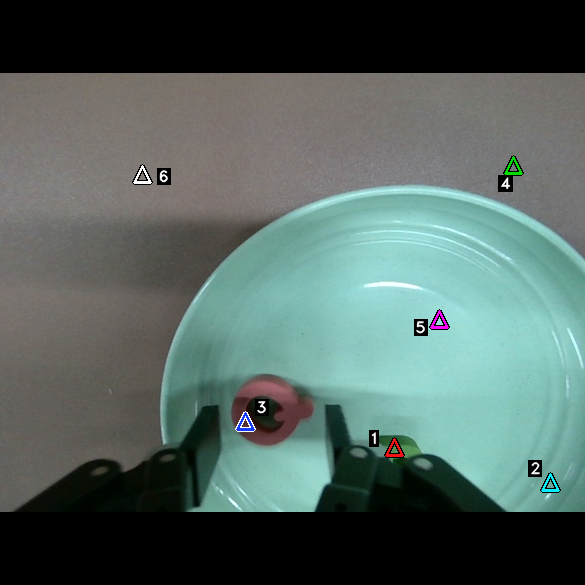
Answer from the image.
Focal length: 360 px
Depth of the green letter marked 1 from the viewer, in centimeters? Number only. 16.4
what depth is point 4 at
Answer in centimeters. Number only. 15.3
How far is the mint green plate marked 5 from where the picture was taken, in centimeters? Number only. 16.0
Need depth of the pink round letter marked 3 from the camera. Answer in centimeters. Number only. 16.3
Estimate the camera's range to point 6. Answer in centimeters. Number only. 15.9
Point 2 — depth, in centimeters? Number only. 16.1
